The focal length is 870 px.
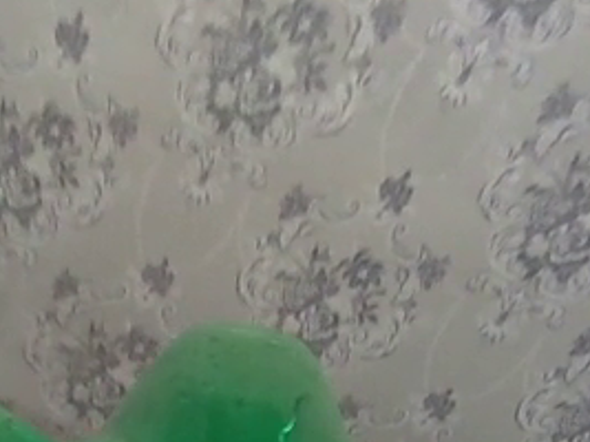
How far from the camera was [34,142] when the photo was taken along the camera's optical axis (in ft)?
0.94

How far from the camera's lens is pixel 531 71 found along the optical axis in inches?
11.15

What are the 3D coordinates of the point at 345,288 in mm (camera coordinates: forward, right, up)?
(310, 17, -24)

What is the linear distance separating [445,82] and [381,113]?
21mm

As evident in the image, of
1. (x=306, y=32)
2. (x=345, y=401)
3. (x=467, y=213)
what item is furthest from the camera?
(x=345, y=401)

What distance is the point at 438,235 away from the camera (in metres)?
0.30

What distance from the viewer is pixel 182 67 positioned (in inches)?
10.99

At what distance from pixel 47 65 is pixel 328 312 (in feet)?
0.42

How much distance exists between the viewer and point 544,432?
33.5 centimetres

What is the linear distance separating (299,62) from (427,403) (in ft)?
0.45

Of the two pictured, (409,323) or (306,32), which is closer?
(306,32)

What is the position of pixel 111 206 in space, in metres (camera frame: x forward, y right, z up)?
(0.296, -0.063, 0.005)

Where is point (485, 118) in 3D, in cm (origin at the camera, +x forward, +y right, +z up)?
(28.9, 5.8, 3.1)

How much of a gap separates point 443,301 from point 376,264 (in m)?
0.03

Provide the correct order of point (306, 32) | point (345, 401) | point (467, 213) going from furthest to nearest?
point (345, 401)
point (467, 213)
point (306, 32)

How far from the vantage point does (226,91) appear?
283 millimetres

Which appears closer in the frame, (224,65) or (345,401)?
(224,65)

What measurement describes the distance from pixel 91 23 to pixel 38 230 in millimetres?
74

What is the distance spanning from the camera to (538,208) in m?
0.30

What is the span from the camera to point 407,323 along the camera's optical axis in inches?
12.44

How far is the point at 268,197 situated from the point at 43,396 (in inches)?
4.76

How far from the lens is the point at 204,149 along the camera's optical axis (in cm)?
28.9

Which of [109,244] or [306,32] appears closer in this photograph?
[306,32]
